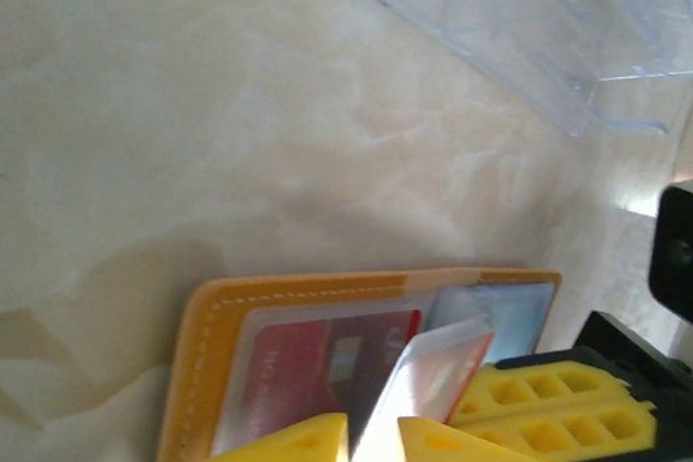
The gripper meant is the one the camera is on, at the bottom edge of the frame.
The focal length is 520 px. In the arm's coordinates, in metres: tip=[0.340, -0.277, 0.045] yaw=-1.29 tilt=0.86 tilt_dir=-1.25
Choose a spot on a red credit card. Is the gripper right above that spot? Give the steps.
Red credit card: at (312, 367)
Spot straight below the gripper: (296, 393)
Offset right in the image ≈ 0.005 m
Offset up in the image ≈ 0.004 m
Image right, in the arm's axes = (cos(yaw), sin(yaw)) = (cos(-1.29), sin(-1.29)) = (0.277, -0.961)
Image up, in the arm's axes = (-sin(yaw), cos(yaw)) = (0.961, 0.277)
Move = offset right * image right + offset up * image up = 0.005 * (0.277, -0.961) + 0.004 * (0.961, 0.277) = (0.005, -0.004) m
Goal = tip + move = (0.340, -0.277) + (0.005, -0.004) = (0.345, -0.281) m
Distance to move = sqrt(0.005^2 + (-0.004)^2) = 0.006 m
Lined up (within 0.02 m)? 0.006 < 0.02, so yes
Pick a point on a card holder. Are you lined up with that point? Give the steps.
Card holder: at (236, 319)
Spot straight below the gripper: (296, 393)
Offset right in the image ≈ -0.011 m
Offset up in the image ≈ 0.022 m
Image right, in the arm's axes = (cos(yaw), sin(yaw)) = (cos(-1.29), sin(-1.29)) = (0.277, -0.961)
Image up, in the arm's axes = (-sin(yaw), cos(yaw)) = (0.961, 0.277)
Move = offset right * image right + offset up * image up = -0.011 * (0.277, -0.961) + 0.022 * (0.961, 0.277) = (0.018, 0.017) m
Goal = tip + move = (0.340, -0.277) + (0.018, 0.017) = (0.358, -0.260) m
Distance to move = sqrt(0.018^2 + 0.017^2) = 0.025 m
Lined up (within 0.02 m)? 0.025 >= 0.02, so no
